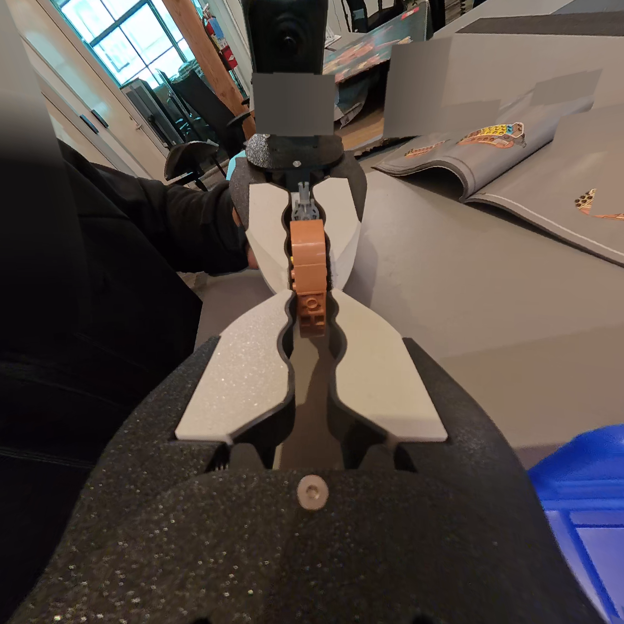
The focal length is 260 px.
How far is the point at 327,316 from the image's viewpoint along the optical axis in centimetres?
12.2

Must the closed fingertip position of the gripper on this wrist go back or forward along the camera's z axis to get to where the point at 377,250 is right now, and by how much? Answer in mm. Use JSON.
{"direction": "forward", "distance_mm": 117}

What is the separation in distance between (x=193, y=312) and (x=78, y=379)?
0.145 metres

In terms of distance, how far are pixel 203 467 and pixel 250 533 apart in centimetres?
1.8

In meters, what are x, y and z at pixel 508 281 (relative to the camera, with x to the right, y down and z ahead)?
(0.139, -0.021, 0.185)

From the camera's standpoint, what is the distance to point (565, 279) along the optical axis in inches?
6.71

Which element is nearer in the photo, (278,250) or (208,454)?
(208,454)

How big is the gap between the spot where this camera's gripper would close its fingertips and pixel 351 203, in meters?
0.072

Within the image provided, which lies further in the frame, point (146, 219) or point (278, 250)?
point (146, 219)

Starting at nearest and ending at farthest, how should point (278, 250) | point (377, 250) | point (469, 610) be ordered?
point (469, 610), point (278, 250), point (377, 250)

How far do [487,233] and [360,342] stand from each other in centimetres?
19.5

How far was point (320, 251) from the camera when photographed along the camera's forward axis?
125 millimetres

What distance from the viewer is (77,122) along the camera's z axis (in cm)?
234.8

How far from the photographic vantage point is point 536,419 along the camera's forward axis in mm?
136

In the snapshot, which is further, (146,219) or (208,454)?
(146,219)

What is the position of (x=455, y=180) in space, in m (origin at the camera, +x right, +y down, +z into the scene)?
(0.150, -0.137, 0.273)

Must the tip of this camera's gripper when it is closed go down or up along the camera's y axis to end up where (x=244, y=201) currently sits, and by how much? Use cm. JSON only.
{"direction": "up", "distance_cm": 6.3}

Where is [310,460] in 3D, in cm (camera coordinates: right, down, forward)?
(-0.1, 9.7, 17.2)

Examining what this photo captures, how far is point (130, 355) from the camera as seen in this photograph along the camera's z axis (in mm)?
235

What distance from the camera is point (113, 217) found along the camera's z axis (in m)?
0.259

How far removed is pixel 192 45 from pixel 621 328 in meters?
3.154

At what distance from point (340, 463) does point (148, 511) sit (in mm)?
138

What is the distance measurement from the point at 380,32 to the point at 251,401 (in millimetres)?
683

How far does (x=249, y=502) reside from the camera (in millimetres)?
48

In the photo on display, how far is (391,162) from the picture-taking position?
33.8 centimetres

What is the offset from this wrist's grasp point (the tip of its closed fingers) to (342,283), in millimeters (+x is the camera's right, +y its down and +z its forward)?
(18, -7, 8)

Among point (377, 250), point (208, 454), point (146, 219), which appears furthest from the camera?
point (146, 219)
